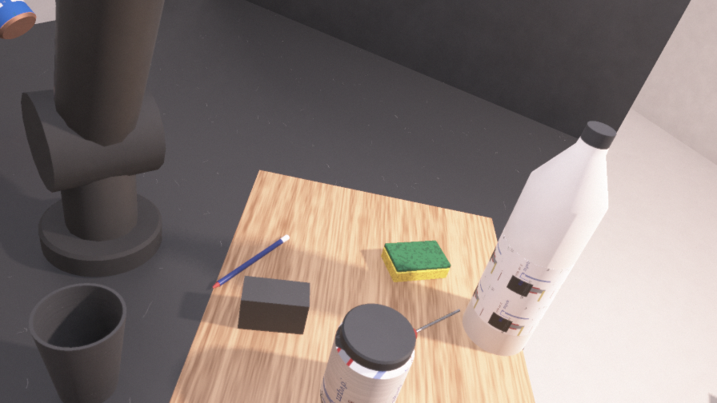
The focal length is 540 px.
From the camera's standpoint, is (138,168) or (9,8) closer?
(138,168)

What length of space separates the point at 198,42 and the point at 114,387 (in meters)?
0.93

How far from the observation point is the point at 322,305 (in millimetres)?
696

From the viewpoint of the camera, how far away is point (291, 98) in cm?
114.3

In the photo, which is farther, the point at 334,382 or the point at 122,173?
the point at 122,173

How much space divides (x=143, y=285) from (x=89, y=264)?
2.60 inches

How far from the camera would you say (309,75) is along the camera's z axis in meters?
1.26

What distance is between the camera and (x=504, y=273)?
63.3 centimetres

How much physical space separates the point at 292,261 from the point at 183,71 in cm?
59.6

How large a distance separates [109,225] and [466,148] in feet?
2.38

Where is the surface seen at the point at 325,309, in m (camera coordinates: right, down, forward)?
(-0.042, 0.139, 0.692)

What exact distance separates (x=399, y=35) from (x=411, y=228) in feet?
2.32

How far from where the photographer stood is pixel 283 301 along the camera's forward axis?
62.2cm

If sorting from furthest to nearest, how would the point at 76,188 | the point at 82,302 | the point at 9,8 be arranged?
the point at 9,8 > the point at 76,188 > the point at 82,302

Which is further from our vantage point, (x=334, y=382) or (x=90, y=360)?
(x=334, y=382)

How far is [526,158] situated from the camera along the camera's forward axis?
1150 mm

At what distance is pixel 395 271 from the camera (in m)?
0.75

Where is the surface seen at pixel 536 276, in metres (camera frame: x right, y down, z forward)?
(0.201, 0.084, 0.610)

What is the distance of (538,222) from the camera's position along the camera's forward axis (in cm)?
58.0

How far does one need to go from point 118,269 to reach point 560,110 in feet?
3.39

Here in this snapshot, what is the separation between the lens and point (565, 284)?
7.204 feet

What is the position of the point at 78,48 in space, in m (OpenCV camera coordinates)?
(-0.241, -0.132, 0.465)

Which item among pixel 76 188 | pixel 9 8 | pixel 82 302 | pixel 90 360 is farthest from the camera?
pixel 9 8
